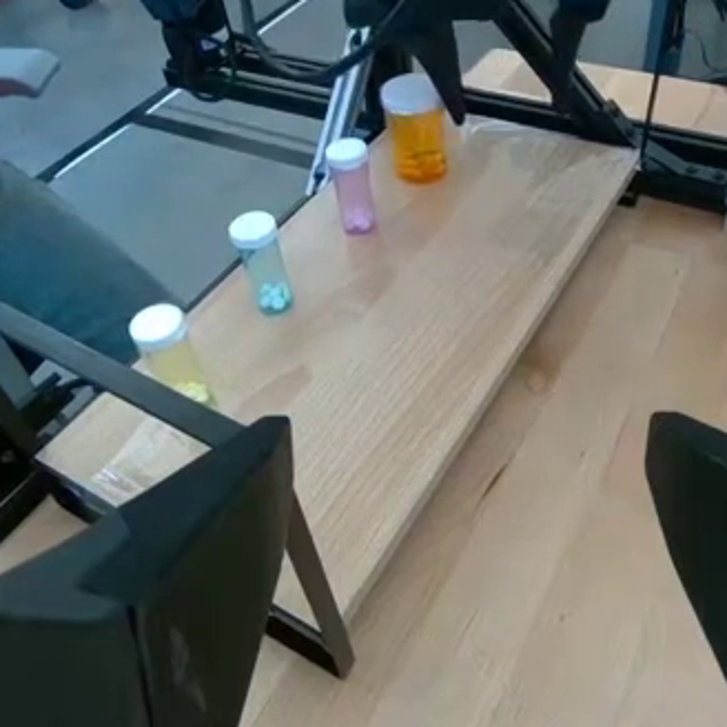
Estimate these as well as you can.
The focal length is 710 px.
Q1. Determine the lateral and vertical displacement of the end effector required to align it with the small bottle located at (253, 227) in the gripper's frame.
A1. 10.7 cm to the left / 3.4 cm down

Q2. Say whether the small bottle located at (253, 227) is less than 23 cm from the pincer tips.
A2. No

